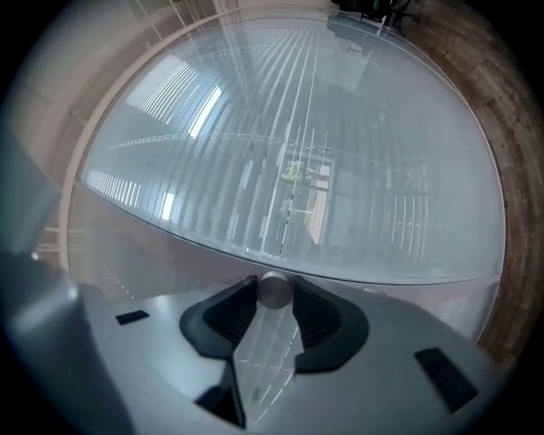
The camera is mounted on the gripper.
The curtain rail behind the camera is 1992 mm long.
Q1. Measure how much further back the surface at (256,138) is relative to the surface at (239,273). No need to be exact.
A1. 3 centimetres

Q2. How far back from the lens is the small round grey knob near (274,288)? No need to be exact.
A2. 10 centimetres

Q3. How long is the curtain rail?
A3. The curtain rail is 1992 mm long.

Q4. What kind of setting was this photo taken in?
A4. Indoors, at a shiny white table

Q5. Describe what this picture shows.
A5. A fisheye view from a gripper shows its black fingertips around a small round grey object, with a glossy white surface reflecting bright windows or lights beyond.

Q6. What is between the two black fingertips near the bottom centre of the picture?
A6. It is a small, round grey object that looks like a knob.

